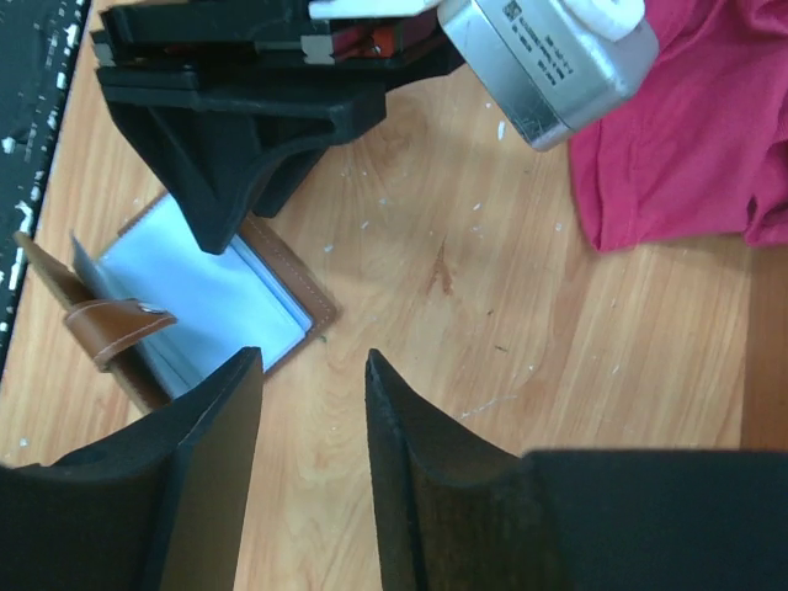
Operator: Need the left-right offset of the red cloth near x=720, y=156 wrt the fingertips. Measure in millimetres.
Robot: right: 169 millimetres
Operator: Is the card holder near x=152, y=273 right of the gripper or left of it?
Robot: left
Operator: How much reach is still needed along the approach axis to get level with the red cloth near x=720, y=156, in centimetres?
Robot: about 10.4 centimetres
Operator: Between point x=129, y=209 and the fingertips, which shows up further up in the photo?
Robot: point x=129, y=209
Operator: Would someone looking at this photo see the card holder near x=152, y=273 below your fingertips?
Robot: no
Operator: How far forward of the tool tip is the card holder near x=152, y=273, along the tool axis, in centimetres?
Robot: about 9.2 centimetres
